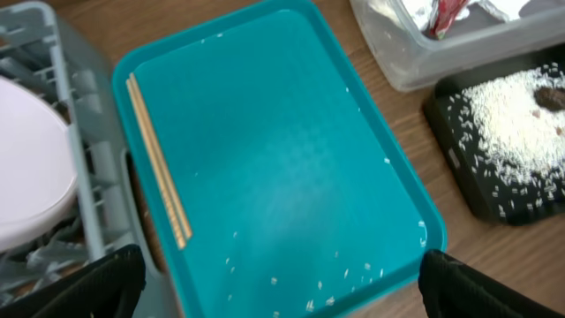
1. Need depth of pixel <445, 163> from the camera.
Estimated at 35.8cm.
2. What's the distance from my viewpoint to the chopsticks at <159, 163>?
35.6cm, roughly.
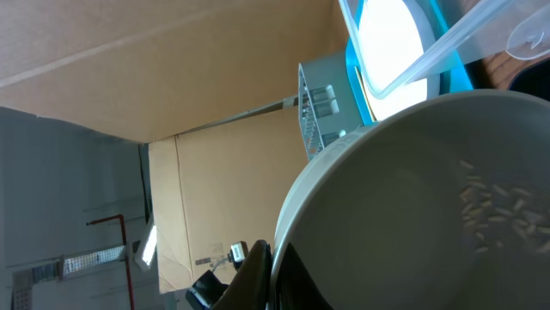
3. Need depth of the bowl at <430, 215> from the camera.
Estimated at 13.1cm.
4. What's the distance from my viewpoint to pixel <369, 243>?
13.4cm, roughly.
